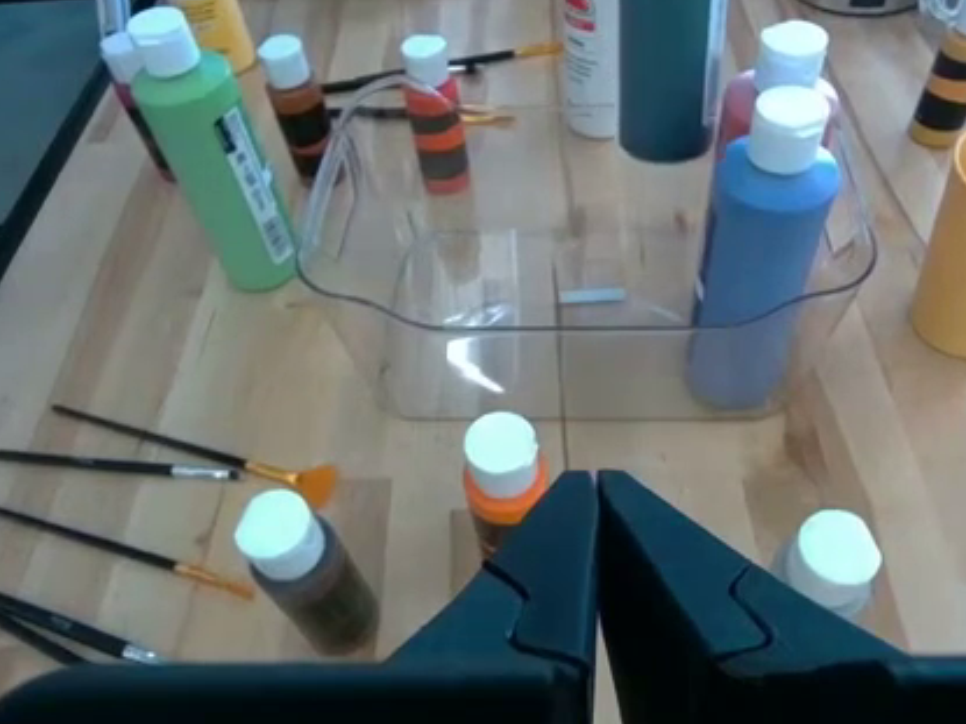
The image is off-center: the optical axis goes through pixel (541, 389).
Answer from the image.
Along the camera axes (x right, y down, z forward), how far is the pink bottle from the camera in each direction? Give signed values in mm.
(103, -138, 305)
